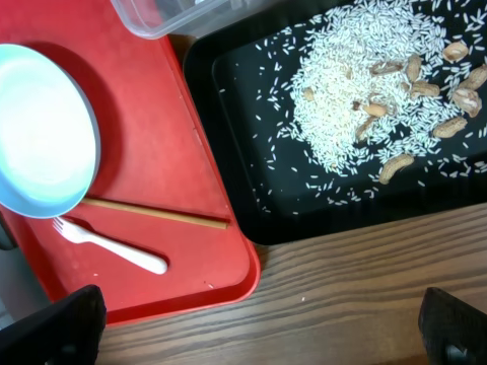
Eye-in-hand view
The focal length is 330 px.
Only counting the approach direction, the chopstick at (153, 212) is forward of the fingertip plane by 0.243 m.
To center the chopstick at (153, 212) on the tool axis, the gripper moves 0.120 m to the left and 0.110 m down.
